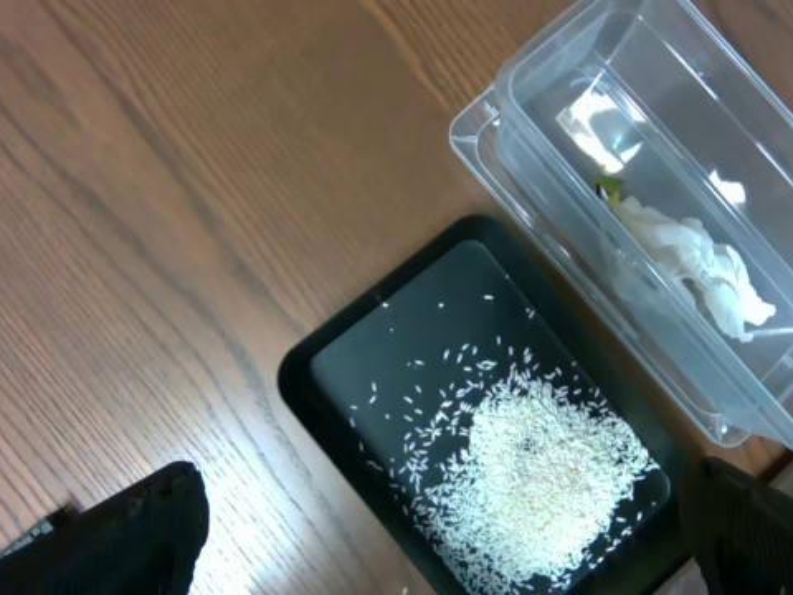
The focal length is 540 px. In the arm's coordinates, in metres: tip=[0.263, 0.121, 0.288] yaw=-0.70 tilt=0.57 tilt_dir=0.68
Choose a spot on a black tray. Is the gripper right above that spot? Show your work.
Black tray: pixel (471, 295)
Where the gripper would land: (388, 388)
Offset right in the image: about 0.061 m
Offset up in the image: about 0.069 m
Image right, in the arm's axes = (cos(yaw), sin(yaw)) = (cos(-0.70), sin(-0.70)) = (0.765, -0.644)
Image up, in the arm's axes = (-sin(yaw), cos(yaw)) = (0.644, 0.765)
Move = offset right * image right + offset up * image up = 0.061 * (0.765, -0.644) + 0.069 * (0.644, 0.765) = (0.091, 0.014) m
Target = tip + move = (0.263, 0.121) + (0.091, 0.014) = (0.354, 0.135) m
Distance to move = sqrt(0.091^2 + 0.014^2) = 0.092 m
Lined up (within 0.02 m)? 0.092 >= 0.02, so no
